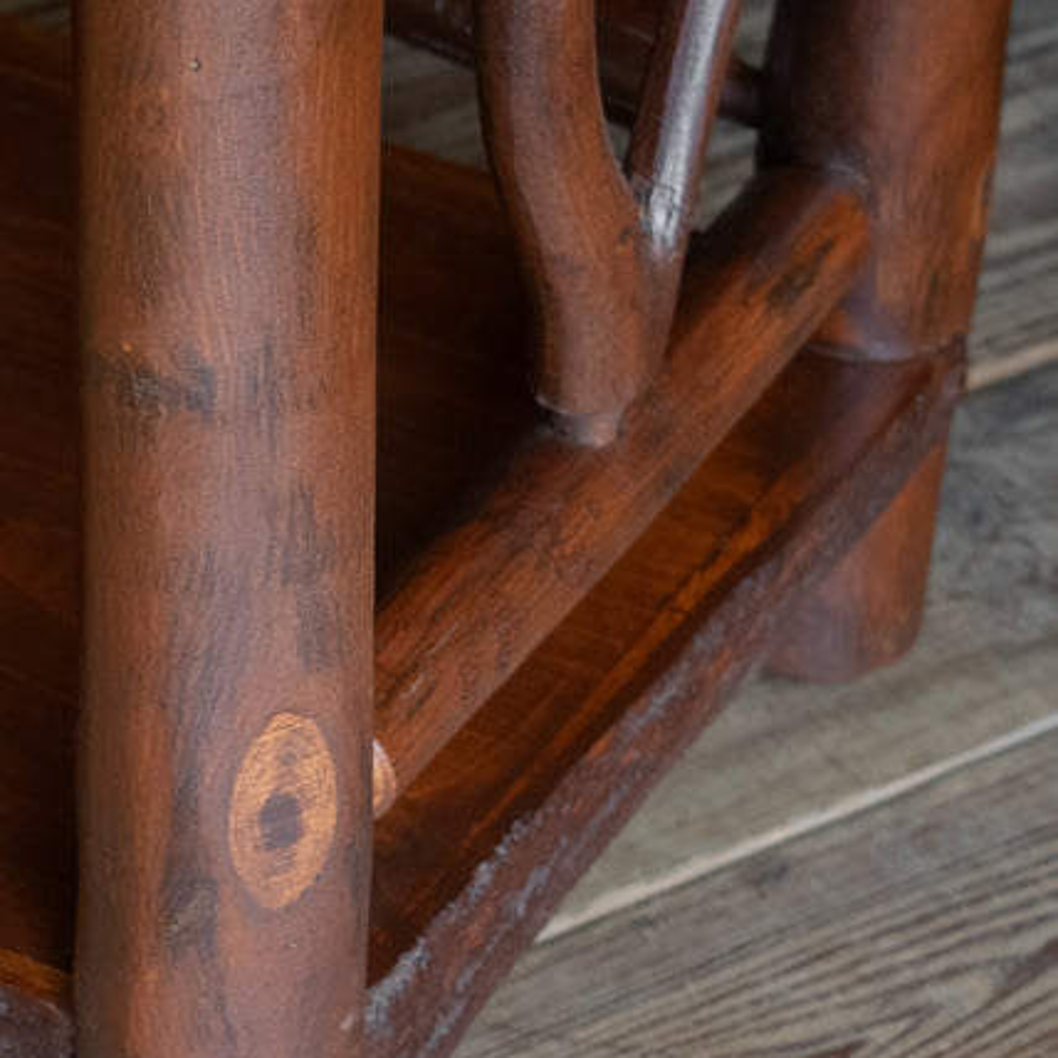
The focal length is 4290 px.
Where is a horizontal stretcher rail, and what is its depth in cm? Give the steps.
Location: (606, 485)
Edges: (374, 812), (849, 189)
Size in the image = sqrt((849 - 374)^2 + (812 - 189)^2) = 783 px
Physical size ≈ 19.3 cm
Distance = focal length * physical size / size in the image = 4290 * 19.3 / 783 = 105.7 cm
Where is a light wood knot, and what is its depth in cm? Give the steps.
Location: (283, 812)
Edges: (273, 910), (295, 715)
Size in the image = sqrt((295 - 273)^2 + (910 - 715)^2) = 196 px
Physical size ≈ 4.4 cm
Distance = focal length * physical size / size in the image = 4290 * 4.4 / 196 = 96.3 cm
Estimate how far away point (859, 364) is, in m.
1.241
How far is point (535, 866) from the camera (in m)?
1.080
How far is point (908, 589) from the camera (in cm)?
135.5
